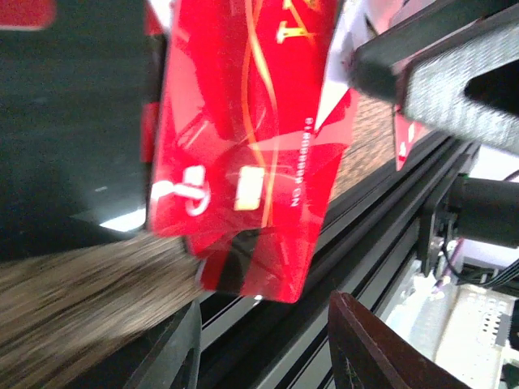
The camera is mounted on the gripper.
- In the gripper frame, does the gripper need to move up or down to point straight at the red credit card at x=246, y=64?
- Up.
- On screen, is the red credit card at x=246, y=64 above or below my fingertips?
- Above.
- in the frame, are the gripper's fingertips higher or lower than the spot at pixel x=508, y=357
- Higher.
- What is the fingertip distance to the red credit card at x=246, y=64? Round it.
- Approximately 0.07 metres.
